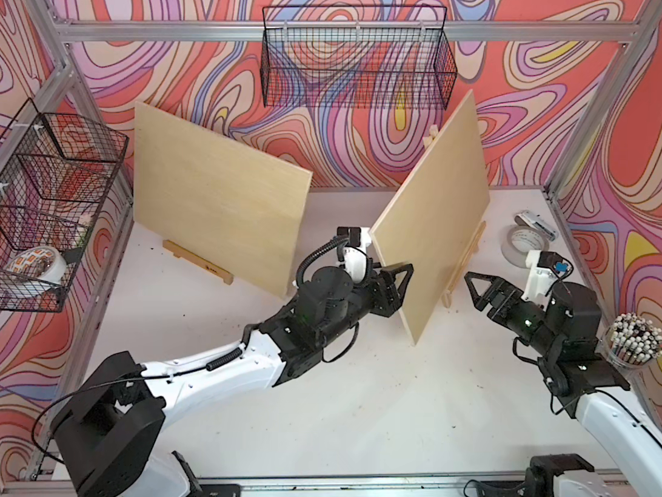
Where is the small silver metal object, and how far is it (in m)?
(534, 221), 1.122 m
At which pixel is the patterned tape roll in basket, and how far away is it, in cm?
(49, 264), 72.7 cm
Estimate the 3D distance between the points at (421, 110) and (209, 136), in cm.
52.8
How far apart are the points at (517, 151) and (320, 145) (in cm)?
52.2
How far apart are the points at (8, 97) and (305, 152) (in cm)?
64.4
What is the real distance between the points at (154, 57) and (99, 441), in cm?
80.4
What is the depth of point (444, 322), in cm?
98.5
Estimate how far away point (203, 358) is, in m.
0.514
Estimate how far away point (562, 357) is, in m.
0.630
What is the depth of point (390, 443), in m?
0.821
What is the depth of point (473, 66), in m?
0.991
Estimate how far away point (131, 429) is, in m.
0.421
